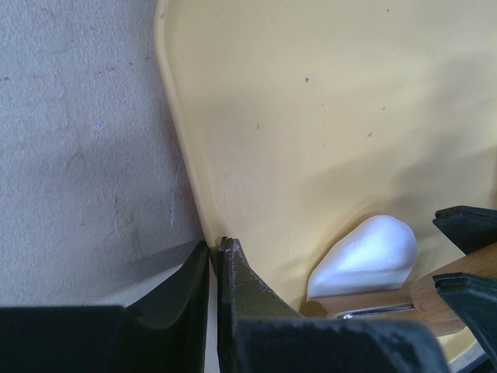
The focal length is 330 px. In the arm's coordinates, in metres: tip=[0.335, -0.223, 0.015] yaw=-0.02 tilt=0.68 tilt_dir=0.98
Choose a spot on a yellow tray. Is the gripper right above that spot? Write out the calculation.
Yellow tray: pixel (350, 102)
Spot straight below the gripper: (216, 239)
Error right in the picture ≈ 0.068 m
Error up in the picture ≈ 0.061 m
Picture right, in the arm's axes = (cos(yaw), sin(yaw)) = (cos(-0.02), sin(-0.02)) = (1.000, -0.020)
Picture up, in the arm's axes = (-sin(yaw), cos(yaw)) = (0.020, 1.000)
Move = error right * picture right + error up * picture up = 0.068 * (1.000, -0.020) + 0.061 * (0.020, 1.000) = (0.069, 0.060) m
New position = tip + move = (0.335, -0.223) + (0.069, 0.060) = (0.404, -0.163) m
Length of the move = sqrt(0.069^2 + 0.060^2) = 0.091 m
Lined up (within 0.02 m)? 0.091 >= 0.02, so no
